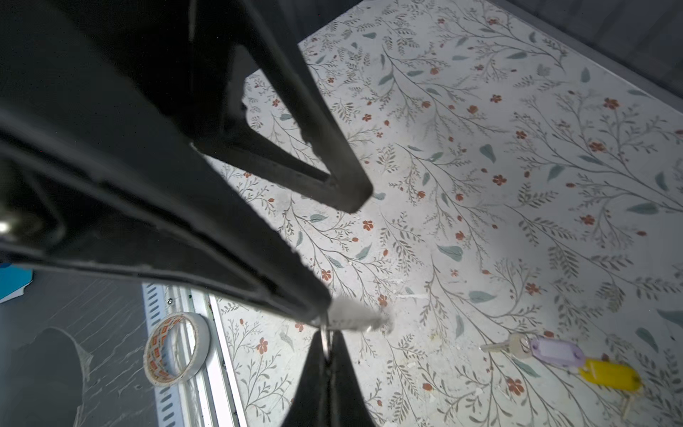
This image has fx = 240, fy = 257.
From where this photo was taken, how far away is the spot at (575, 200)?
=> 31.8 centimeters
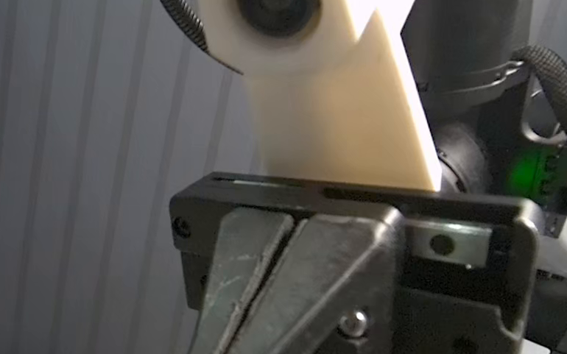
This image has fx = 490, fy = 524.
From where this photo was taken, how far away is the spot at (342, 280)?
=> 12.5 centimeters
